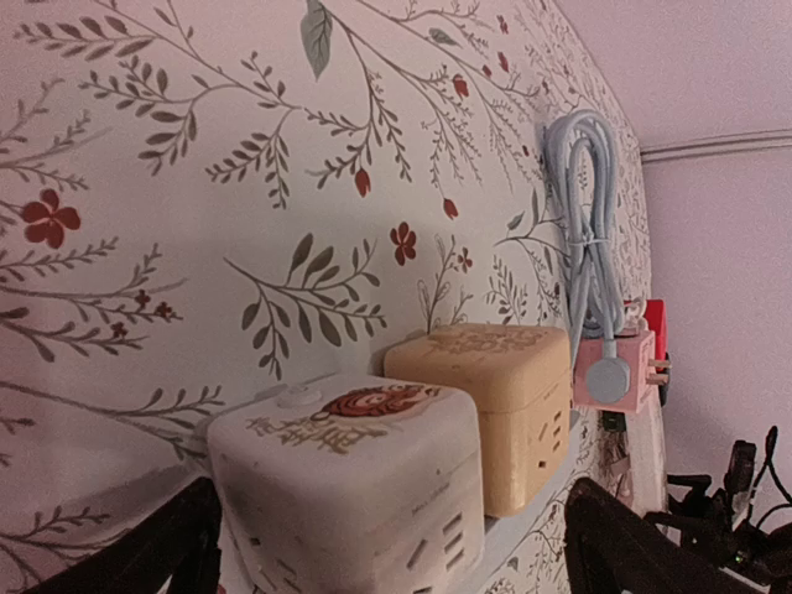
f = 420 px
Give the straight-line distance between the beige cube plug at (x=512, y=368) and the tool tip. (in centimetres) approx. 5.6 centimeters
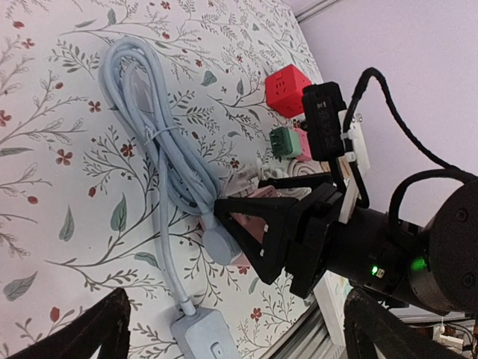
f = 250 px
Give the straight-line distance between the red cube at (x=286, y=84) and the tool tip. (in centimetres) approx. 35.0 centimeters
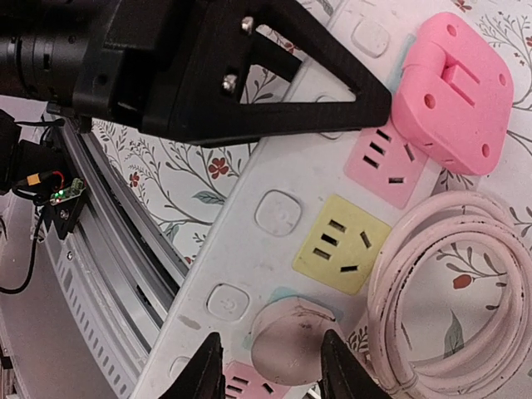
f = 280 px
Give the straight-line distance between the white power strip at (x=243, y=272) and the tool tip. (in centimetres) approx. 3.1 centimeters
